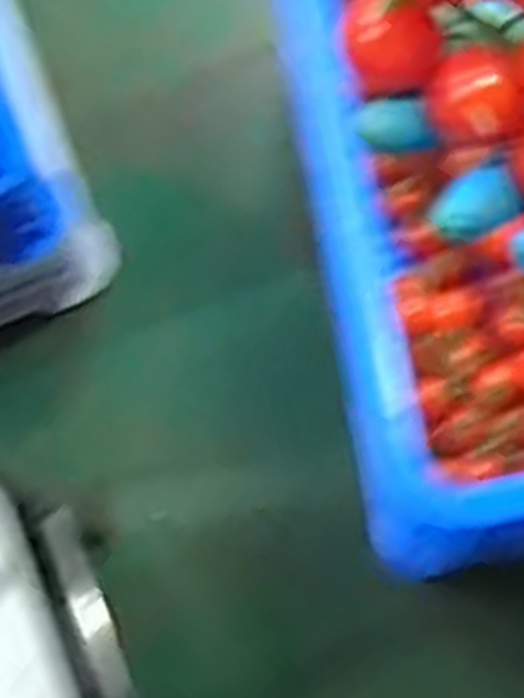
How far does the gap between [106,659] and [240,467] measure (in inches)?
10.17

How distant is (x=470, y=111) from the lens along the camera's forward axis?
30.5cm

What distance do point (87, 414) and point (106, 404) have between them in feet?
0.064

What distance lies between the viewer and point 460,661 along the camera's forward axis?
1.161m

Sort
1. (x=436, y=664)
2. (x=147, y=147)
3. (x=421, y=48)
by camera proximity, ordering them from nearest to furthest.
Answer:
(x=421, y=48) → (x=436, y=664) → (x=147, y=147)

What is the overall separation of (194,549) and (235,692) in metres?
0.131

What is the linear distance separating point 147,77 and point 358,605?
60.9cm

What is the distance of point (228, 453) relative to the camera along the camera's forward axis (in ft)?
3.926

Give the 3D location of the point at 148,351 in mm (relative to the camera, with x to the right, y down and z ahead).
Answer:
(-107, 2, 1200)

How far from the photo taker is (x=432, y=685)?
1155 millimetres

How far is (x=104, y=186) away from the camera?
131.1 cm

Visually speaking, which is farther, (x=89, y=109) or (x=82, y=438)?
(x=89, y=109)

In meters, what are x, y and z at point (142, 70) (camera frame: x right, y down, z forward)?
(-0.133, -0.308, 1.372)

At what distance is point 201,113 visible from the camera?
1325 mm

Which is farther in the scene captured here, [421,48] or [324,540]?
[324,540]

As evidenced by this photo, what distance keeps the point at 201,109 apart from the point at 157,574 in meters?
0.489

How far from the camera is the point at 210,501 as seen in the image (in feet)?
3.888

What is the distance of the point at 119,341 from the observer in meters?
1.209

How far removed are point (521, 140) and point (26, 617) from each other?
0.534 m

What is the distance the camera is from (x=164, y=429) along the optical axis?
1191 mm

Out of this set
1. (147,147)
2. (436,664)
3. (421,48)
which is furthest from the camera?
(147,147)

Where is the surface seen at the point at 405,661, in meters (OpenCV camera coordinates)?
(0.133, 0.286, 1.163)

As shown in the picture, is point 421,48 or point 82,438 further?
point 82,438
